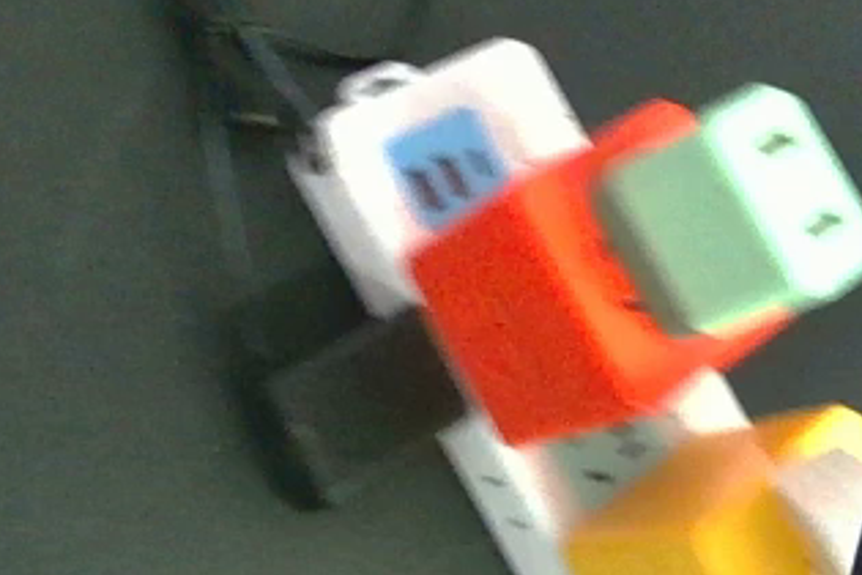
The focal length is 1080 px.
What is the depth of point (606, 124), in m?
0.371
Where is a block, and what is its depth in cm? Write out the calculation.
Position in the image: (740, 220)
Edges: (634, 284), (837, 165)
Size in pixels = √((837 - 634)² + (284 - 165)²) = 235 px
True size ≈ 4.8 cm
Depth = focal length · true size / size in pixels = 1080 · 4.8 / 235 = 22.1 cm
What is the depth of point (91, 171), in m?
0.291
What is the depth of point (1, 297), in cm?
27.0
